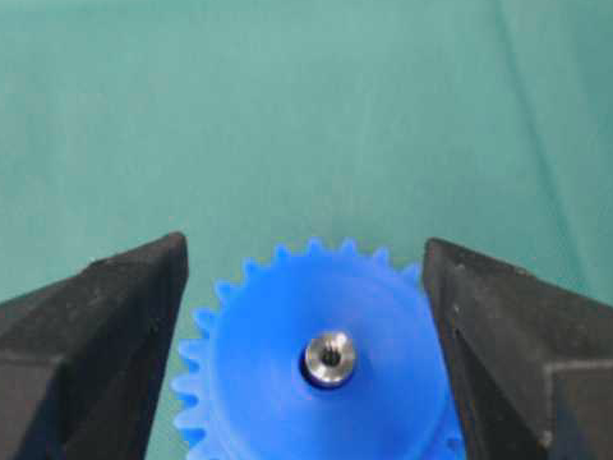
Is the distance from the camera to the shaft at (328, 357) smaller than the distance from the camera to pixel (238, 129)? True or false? True.
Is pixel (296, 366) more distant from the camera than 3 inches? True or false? True.
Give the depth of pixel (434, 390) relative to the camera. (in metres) 0.195
